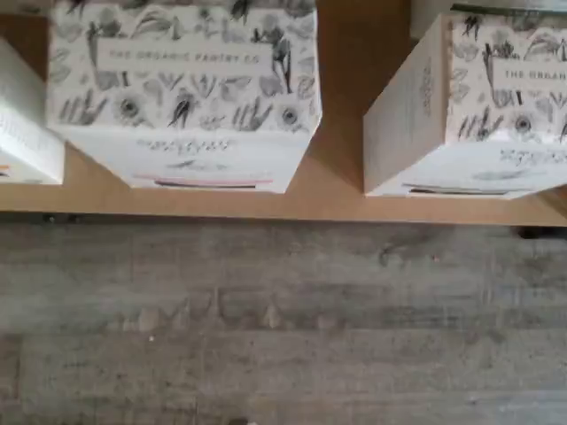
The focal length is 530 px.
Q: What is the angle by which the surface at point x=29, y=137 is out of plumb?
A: About 2 deg
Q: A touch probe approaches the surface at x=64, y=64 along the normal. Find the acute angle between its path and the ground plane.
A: About 88 deg
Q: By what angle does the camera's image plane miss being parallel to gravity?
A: About 83 deg
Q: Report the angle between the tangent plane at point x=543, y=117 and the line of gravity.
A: About 86 deg
